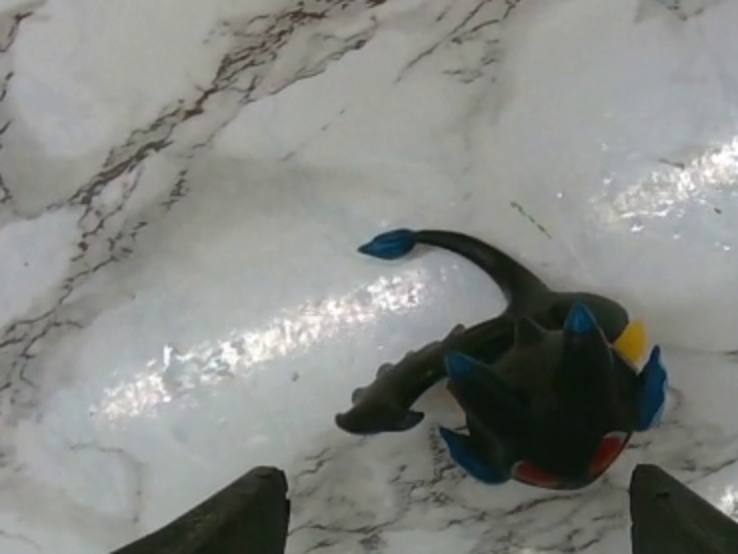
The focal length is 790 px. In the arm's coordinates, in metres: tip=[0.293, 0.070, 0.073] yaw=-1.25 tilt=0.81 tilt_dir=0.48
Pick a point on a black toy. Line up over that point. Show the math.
Black toy: pixel (551, 381)
Spot straight below the gripper: (465, 477)
Offset right in the picture ≈ 0.018 m
Offset up in the picture ≈ 0.020 m
Picture right, in the arm's axes = (cos(yaw), sin(yaw)) = (cos(-1.25), sin(-1.25)) = (0.315, -0.949)
Picture up, in the arm's axes = (-sin(yaw), cos(yaw)) = (0.949, 0.315)
Move = offset right * picture right + offset up * picture up = 0.018 * (0.315, -0.949) + 0.020 * (0.949, 0.315) = (0.025, -0.011) m
Target = tip + move = (0.293, 0.070) + (0.025, -0.011) = (0.318, 0.059) m
Length of the move = sqrt(0.025^2 + (-0.011)^2) = 0.027 m
Lined up to begin with (within 0.02 m)? 0.027 >= 0.02, so no
